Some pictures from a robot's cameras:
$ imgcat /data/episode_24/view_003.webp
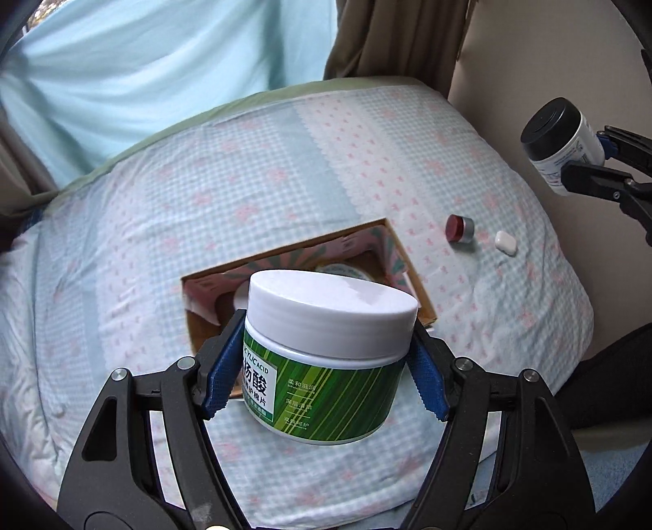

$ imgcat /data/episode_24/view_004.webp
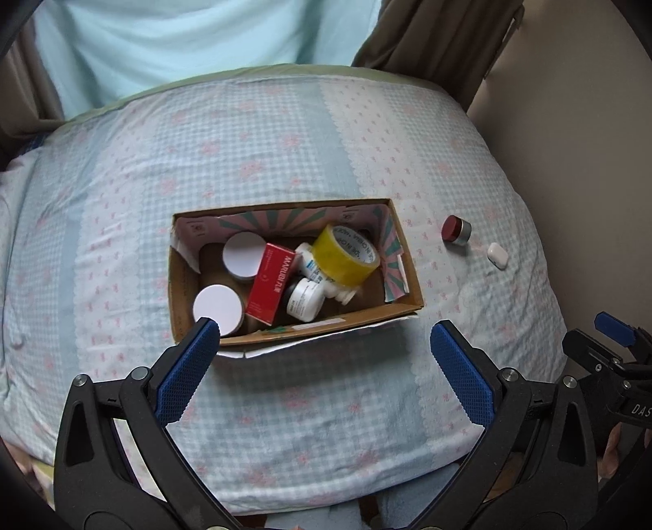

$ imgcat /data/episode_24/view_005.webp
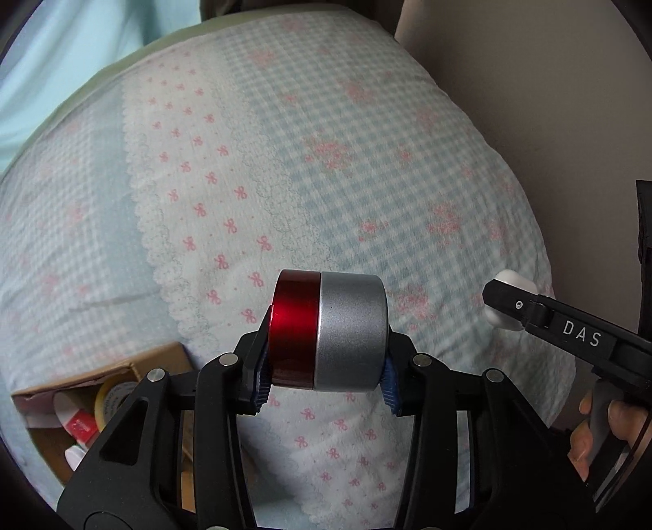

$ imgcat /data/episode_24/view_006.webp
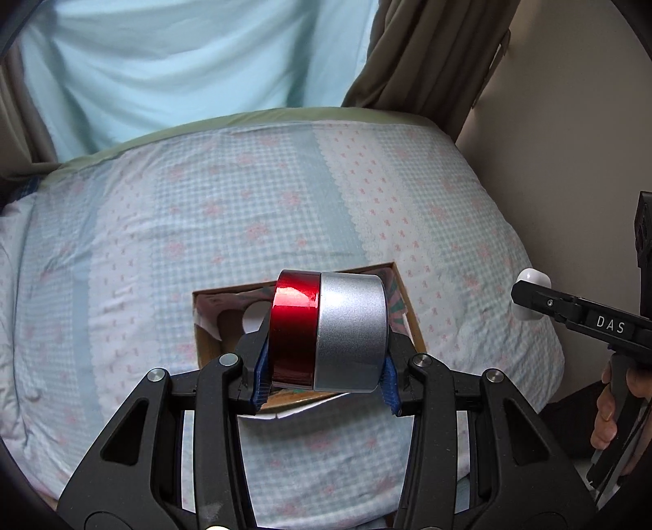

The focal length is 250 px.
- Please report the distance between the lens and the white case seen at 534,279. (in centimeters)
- 14.6 centimeters
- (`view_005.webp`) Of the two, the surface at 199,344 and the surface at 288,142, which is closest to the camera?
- The surface at 199,344
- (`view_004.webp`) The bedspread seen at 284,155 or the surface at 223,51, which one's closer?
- The bedspread seen at 284,155
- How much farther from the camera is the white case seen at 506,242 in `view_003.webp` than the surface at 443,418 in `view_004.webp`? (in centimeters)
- 11.1 centimeters
